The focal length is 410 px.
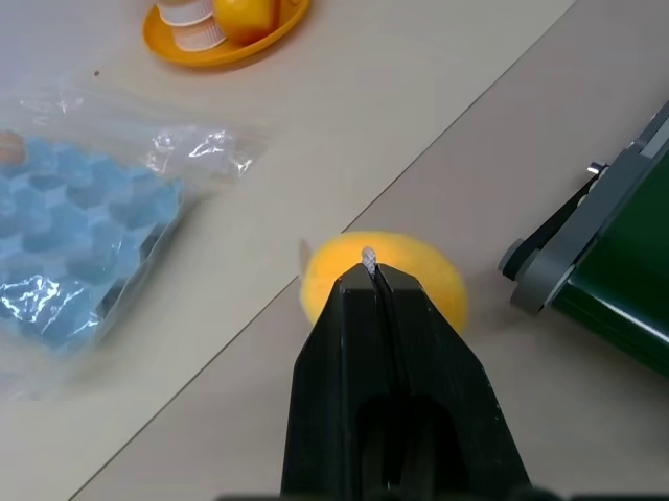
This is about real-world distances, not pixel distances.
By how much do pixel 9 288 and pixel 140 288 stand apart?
85 millimetres

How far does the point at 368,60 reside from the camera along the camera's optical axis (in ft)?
1.269

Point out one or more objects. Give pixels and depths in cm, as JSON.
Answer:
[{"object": "bagged blue egg tray", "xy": [63, 231], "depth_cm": 31.0}]

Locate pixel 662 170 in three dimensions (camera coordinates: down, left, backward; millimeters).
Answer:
(-39, -157, -191)

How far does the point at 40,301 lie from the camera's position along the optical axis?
0.273 m

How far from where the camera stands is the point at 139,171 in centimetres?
32.6

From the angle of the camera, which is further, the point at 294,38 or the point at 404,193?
the point at 294,38

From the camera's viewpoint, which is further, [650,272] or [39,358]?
[39,358]

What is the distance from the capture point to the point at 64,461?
0.257 meters

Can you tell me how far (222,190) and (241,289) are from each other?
3.84 inches

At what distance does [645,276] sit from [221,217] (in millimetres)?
274

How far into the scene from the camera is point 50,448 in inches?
10.36

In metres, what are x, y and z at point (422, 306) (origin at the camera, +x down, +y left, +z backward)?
(0.010, -0.016, -0.074)

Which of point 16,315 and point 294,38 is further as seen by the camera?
point 294,38

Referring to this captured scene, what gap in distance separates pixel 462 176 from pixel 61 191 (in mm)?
318

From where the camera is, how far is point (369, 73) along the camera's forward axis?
14.83 inches

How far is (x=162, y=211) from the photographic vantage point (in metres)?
0.309

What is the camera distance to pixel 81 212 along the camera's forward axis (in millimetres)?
315
